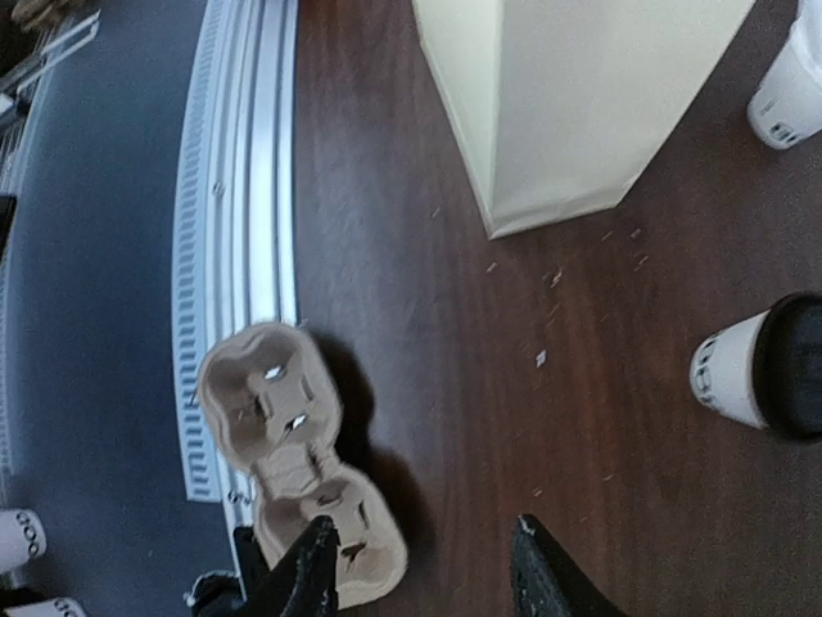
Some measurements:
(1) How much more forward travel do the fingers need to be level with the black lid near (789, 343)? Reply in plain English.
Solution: It's 86 millimetres.
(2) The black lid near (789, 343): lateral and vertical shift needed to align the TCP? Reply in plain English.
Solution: 193 millimetres to the right and 0 millimetres up, then it's aligned.
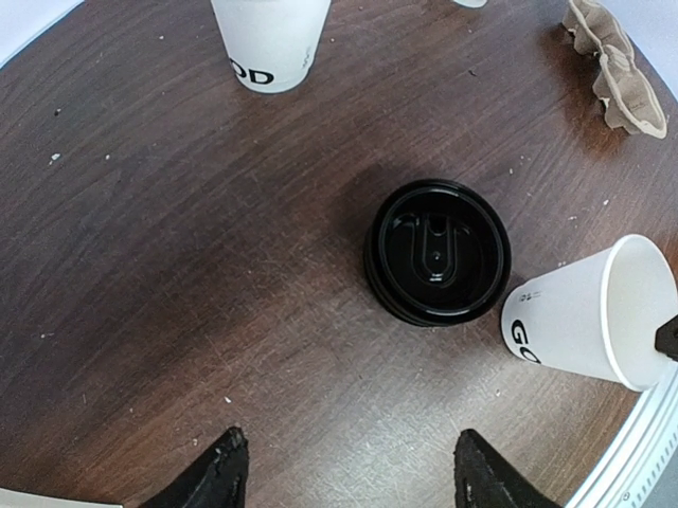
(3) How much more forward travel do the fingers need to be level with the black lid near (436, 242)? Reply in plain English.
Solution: It's 143 millimetres.
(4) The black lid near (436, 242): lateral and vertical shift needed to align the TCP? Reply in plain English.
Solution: 53 millimetres to the right and 9 millimetres up, then it's aligned.
